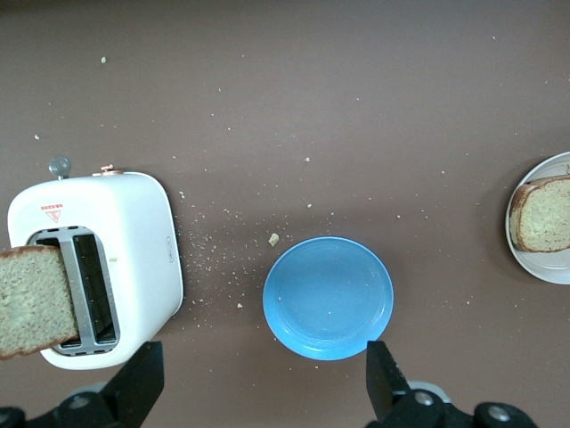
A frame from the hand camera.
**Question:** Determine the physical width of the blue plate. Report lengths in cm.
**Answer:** 19.8

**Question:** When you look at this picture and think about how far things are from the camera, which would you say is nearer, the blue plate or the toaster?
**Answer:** toaster

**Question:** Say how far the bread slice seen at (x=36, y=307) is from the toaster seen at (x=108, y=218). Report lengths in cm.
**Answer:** 11.3

